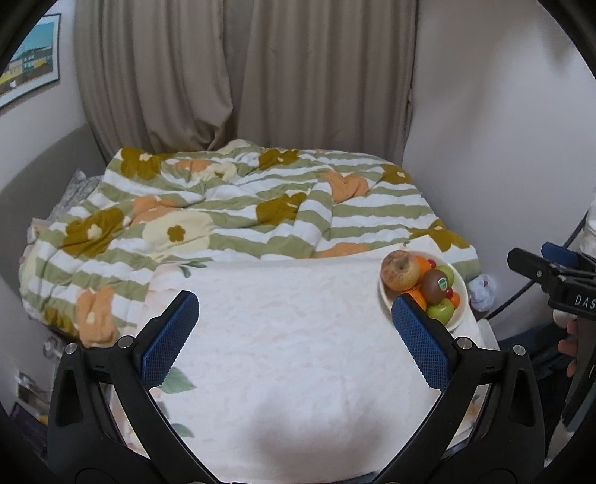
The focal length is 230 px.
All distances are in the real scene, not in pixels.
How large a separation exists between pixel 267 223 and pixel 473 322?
2.291 ft

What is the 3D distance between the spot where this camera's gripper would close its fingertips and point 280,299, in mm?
280

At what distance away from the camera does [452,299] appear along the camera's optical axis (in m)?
0.346

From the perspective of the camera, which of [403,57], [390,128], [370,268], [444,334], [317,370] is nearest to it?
[444,334]

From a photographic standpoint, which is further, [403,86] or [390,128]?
[390,128]

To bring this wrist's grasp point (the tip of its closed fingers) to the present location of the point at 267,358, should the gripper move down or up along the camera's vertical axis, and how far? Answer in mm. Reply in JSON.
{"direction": "down", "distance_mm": 167}

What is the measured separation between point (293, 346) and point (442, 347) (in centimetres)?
30.5

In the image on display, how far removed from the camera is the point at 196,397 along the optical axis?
0.245 meters

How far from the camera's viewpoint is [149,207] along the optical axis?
2.632 feet

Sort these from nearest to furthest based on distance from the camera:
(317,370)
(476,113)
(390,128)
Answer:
(317,370), (476,113), (390,128)

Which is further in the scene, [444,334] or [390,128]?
[390,128]

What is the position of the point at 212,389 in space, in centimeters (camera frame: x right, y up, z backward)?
(-12.5, -24.1, -25.9)

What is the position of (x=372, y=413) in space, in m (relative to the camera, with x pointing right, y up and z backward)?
(0.110, -0.271, -0.236)

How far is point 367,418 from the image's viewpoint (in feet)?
0.759

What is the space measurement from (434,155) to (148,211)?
1.411 metres

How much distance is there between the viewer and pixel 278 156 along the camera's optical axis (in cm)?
123.6

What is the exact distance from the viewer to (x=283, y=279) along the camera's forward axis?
1.397 feet

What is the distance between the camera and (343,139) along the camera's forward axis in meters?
1.431

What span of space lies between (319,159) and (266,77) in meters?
0.593

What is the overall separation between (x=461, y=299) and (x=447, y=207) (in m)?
0.807

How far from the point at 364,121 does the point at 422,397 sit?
1.507m

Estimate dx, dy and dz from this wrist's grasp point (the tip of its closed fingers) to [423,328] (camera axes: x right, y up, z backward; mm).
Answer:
(52, -7, 54)

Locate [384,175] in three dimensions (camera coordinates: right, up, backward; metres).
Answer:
(0.454, 0.268, -1.106)

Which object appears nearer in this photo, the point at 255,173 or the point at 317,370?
the point at 317,370

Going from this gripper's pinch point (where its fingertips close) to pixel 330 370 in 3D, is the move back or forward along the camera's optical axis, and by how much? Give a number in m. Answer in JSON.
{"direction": "forward", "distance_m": 0.165}

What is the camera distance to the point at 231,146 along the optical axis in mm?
1252

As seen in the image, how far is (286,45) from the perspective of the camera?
0.993 metres
